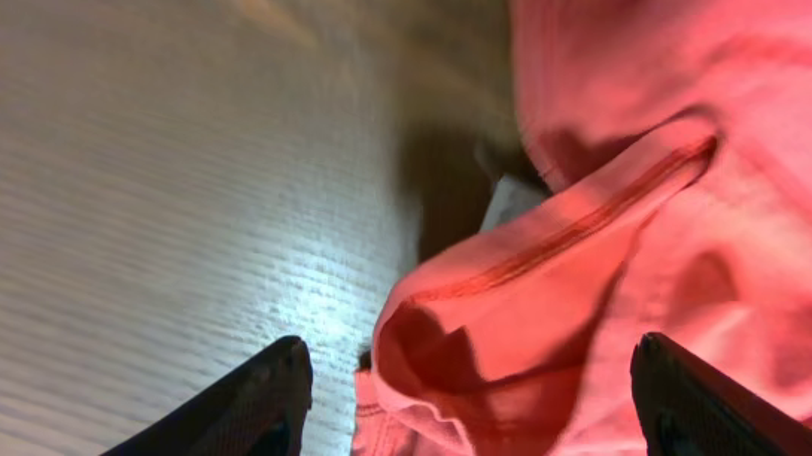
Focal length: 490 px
Where is the red cloth at pixel x=732, y=39 left-right relative to the gripper fingers, and how far? In cm, please. Just the number. Count right as positive.
9.5
Would moving the gripper 5cm in its pointing direction leave it still before the red cloth at pixel x=732, y=39?
Yes.
How much up or down, in end-effector terms, separates the jaws' aim from the red cloth at pixel x=732, y=39? In cm, please. Just the number. Positive means down.
-4.4
